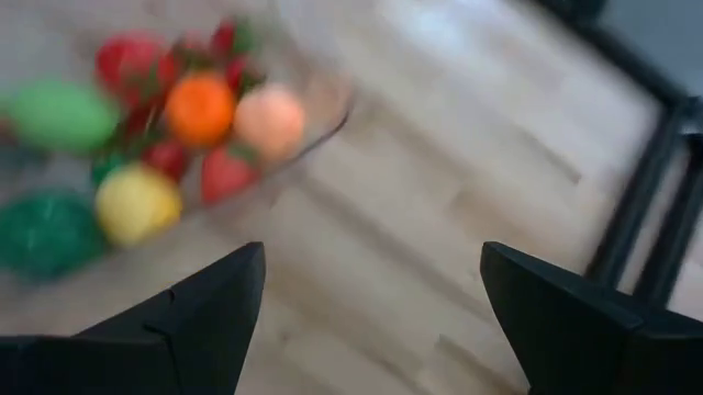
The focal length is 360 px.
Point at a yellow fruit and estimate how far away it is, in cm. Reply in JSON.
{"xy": [137, 201], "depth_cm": 23.9}
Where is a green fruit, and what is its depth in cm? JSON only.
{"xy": [62, 114], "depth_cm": 24.9}
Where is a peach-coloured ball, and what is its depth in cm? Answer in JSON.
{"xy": [269, 119], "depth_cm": 27.0}
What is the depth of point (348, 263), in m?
0.308
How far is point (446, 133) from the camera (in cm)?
35.1
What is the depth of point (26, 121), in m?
0.244
